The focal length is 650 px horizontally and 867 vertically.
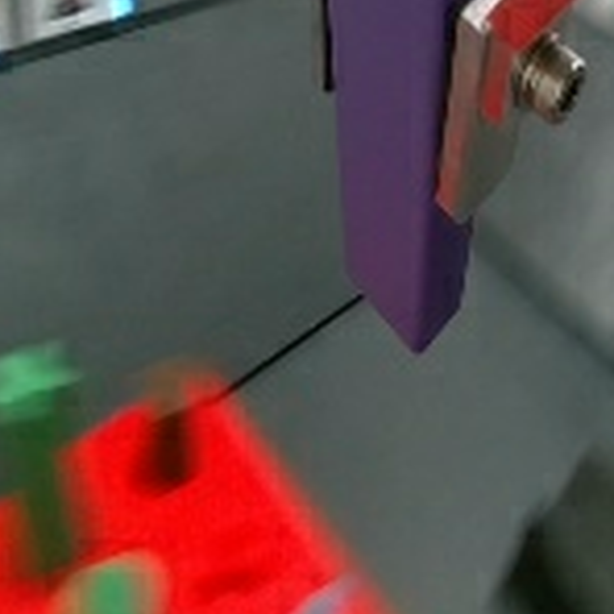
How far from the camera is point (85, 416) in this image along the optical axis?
43.9cm

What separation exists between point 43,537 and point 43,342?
0.12 meters

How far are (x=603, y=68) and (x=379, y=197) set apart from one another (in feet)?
1.78

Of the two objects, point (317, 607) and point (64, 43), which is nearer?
point (317, 607)

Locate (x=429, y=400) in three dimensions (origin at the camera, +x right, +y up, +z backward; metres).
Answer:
(0.098, -0.055, -0.516)

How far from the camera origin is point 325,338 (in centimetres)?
54.3

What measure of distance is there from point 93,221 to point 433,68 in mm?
367

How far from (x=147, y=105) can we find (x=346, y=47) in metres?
0.36

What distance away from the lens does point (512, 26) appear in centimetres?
10.2

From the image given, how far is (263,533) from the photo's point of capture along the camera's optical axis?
380 millimetres

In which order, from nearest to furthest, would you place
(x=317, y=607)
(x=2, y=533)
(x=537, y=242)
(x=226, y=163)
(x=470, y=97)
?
(x=470, y=97) → (x=317, y=607) → (x=2, y=533) → (x=226, y=163) → (x=537, y=242)

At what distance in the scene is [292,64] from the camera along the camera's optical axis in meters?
0.53

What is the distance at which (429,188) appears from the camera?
0.14 metres

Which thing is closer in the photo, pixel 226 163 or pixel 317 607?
pixel 317 607

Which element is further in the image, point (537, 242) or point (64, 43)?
point (537, 242)

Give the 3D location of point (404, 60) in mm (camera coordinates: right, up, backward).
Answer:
(18, 35, -119)

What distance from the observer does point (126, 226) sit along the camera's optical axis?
0.46 metres

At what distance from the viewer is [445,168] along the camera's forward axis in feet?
0.42

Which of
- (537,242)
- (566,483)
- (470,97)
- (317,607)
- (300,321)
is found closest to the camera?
(470,97)

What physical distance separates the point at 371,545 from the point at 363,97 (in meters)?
0.34

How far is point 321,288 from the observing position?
0.54 meters

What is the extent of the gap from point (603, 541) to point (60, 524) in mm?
346

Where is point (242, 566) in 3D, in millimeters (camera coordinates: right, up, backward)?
(-34, -106, -368)
